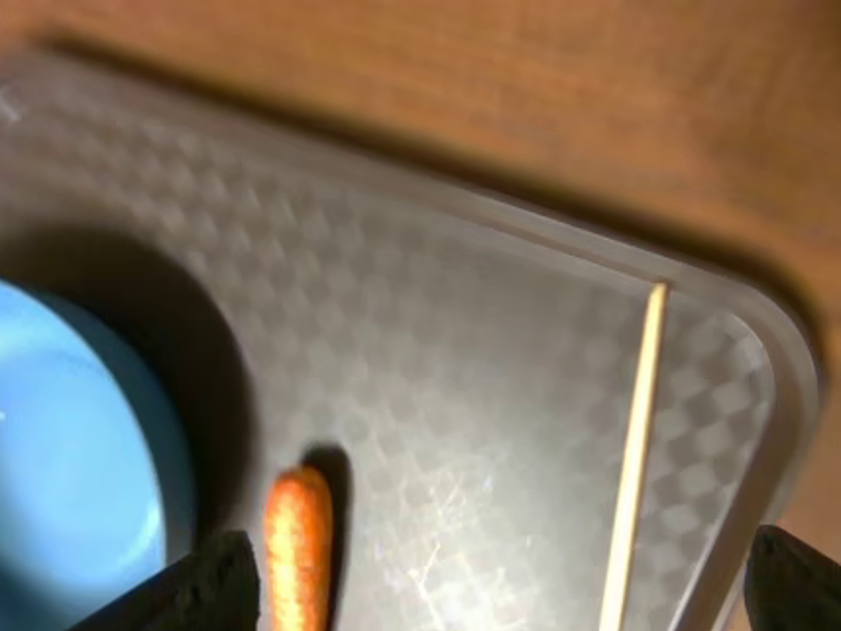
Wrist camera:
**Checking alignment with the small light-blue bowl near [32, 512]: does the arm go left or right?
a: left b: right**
a

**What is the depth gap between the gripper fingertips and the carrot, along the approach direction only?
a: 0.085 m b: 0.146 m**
b

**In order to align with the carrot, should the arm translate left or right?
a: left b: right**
a

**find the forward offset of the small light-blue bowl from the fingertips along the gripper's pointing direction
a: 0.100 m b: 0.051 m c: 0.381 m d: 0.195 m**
d

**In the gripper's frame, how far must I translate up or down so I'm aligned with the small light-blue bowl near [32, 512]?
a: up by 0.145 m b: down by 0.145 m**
b

